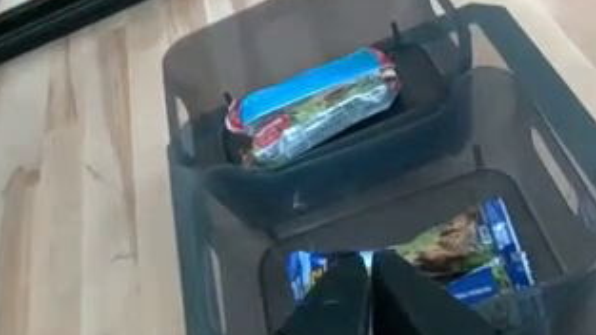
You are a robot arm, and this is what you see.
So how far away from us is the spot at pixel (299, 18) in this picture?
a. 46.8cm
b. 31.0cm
a.
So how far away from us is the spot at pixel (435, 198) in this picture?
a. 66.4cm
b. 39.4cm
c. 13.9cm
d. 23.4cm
b.
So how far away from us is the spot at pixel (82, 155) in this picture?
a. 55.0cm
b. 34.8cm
a.
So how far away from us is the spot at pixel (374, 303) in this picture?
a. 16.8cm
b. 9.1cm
b.
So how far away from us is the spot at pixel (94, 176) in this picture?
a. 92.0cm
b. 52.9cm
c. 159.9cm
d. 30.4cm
b.
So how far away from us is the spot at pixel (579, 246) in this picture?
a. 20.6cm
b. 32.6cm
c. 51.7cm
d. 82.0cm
b.
